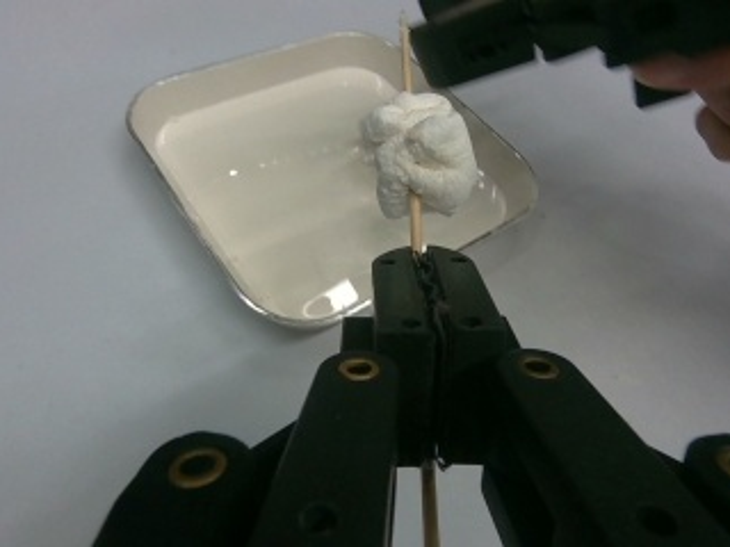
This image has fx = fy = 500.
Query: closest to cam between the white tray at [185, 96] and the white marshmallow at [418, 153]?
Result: white marshmallow
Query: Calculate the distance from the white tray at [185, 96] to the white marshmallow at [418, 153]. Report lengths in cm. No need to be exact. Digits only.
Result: 16
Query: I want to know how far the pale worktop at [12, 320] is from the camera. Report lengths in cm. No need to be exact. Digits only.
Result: 18
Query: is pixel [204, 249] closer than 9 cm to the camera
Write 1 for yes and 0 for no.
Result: 0
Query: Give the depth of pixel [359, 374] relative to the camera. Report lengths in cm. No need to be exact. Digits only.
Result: 7
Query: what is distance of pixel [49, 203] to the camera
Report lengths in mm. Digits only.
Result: 211
